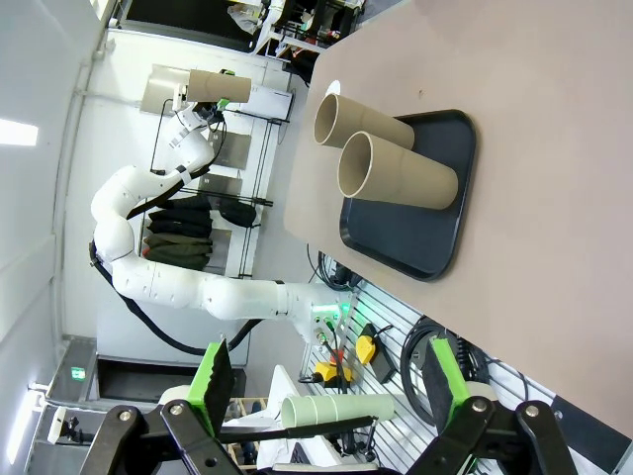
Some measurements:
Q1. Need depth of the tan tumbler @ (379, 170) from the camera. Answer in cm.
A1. Roughly 41.2 centimetres from the viewpoint.

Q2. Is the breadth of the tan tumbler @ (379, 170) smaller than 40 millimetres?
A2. Nope

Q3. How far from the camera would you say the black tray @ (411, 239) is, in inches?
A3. It's about 22.5 inches away.

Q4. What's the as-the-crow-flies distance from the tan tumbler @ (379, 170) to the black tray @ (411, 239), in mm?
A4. approx 194 millimetres

